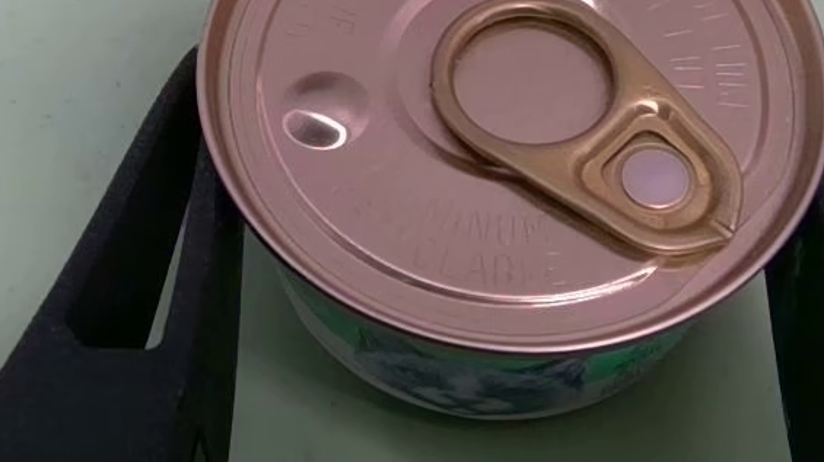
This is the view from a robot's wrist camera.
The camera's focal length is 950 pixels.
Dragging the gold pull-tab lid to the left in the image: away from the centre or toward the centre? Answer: Toward the centre
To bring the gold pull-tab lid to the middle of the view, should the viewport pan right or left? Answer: Right
